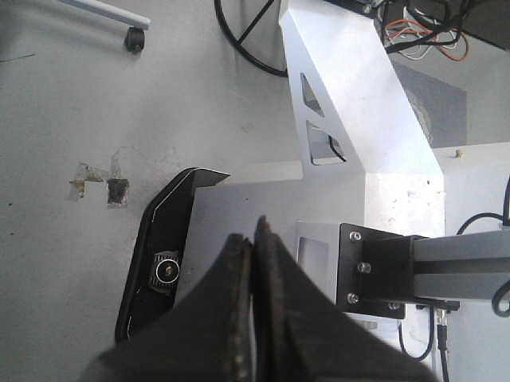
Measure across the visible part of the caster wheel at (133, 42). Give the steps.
Real span ≈ 6.3 cm
Edges: (133, 52), (135, 28)
Span in pixels = √((135 − 133)² + (52 − 28)²) = 24 px
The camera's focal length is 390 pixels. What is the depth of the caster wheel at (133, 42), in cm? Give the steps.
Distance from the camera = focal length × real span ÷ span in pixels = 390 × 6.3 ÷ 24 = 102.4 cm
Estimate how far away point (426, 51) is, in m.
1.528
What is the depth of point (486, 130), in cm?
157.4
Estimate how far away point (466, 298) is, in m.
0.236
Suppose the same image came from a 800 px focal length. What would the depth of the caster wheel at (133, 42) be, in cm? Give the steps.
Distance from the camera = focal length × real span ÷ span in pixels = 800 × 6.3 ÷ 24 = 210.0 cm
